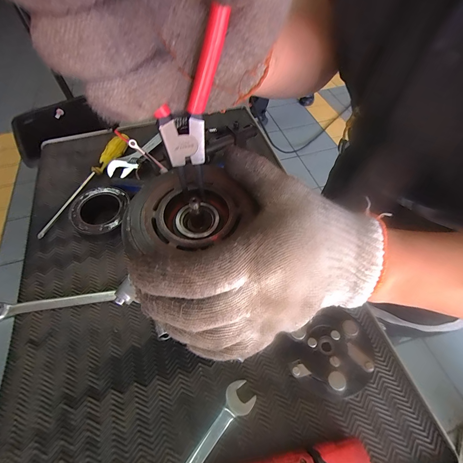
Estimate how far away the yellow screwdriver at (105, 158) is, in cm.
48.6
